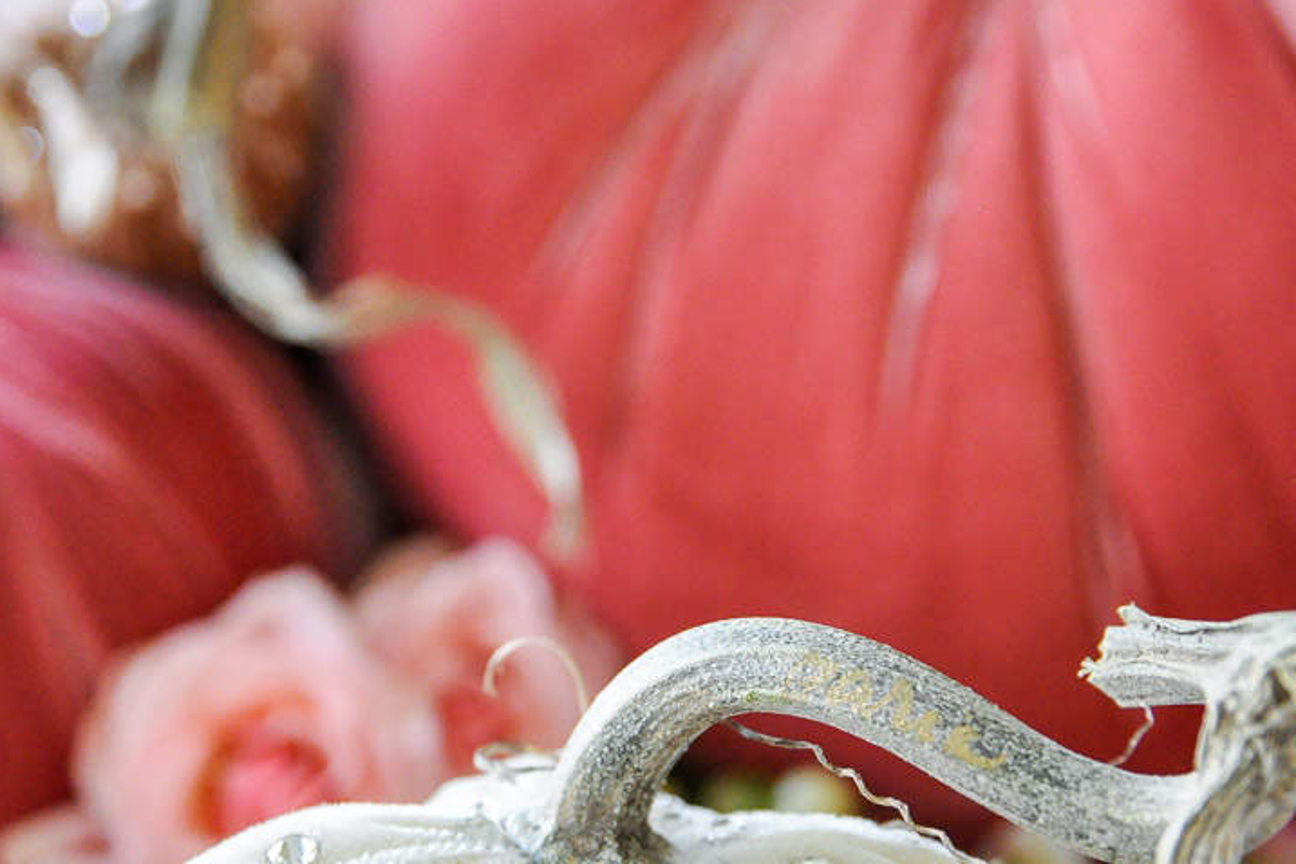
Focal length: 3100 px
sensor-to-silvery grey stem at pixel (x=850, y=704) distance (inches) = 11.5
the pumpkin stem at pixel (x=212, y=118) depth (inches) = 17.7
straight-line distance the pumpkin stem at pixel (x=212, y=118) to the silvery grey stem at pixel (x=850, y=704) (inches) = 7.7
